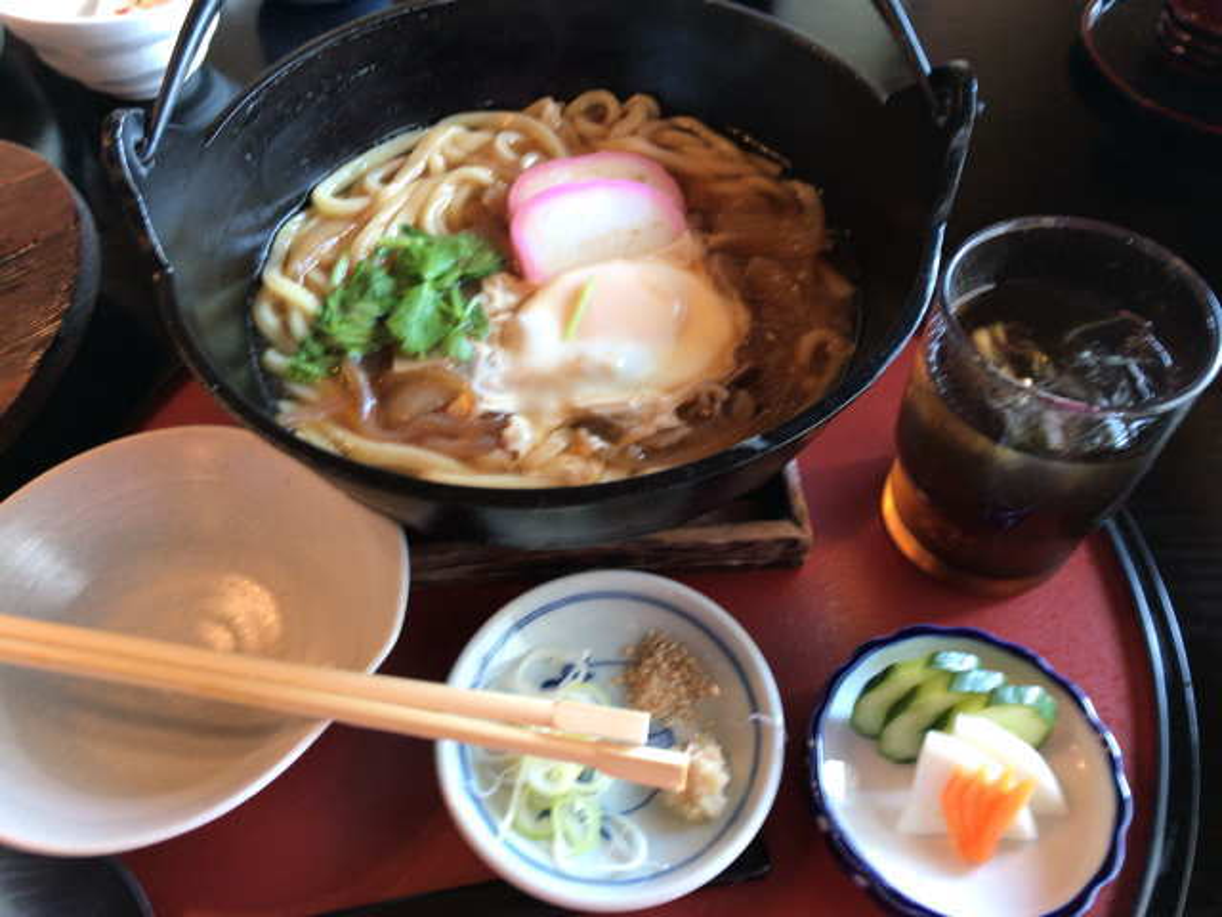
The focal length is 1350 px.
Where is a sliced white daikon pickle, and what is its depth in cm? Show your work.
Position in the image: (940, 776)
Edges: (917, 770), (1037, 830)
Apparent size = √((1037 - 917)² + (830 - 770)²) = 134 px
True size ≈ 3.3 cm
Distance from the camera = focal length · true size / apparent size = 1350 · 3.3 / 134 = 33.2 cm
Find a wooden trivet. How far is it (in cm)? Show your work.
Position in the image: (669, 551)
Edges: (413, 574), (806, 524)
Apparent size = √((806 - 413)² + (574 - 524)²) = 396 px
True size ≈ 11.2 cm
Distance from the camera = focal length · true size / apparent size = 1350 · 11.2 / 396 = 38.2 cm
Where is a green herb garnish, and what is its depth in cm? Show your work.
Position in the image: (400, 302)
Edges: (289, 362), (499, 256)
Apparent size = √((499 - 289)² + (362 - 256)²) = 235 px
True size ≈ 6.9 cm
Distance from the camera = focal length · true size / apparent size = 1350 · 6.9 / 235 = 39.6 cm
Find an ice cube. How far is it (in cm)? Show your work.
Position in the image: (1112, 362)
Edges: (1056, 363), (1173, 362)
Apparent size = √((1173 - 1056)² + (363 - 362)²) = 117 px
True size ≈ 3.2 cm
Distance from the camera = focal length · true size / apparent size = 1350 · 3.2 / 117 = 36.9 cm
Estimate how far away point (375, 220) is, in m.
0.42
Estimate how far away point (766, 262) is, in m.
0.42
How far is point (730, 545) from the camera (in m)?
0.38
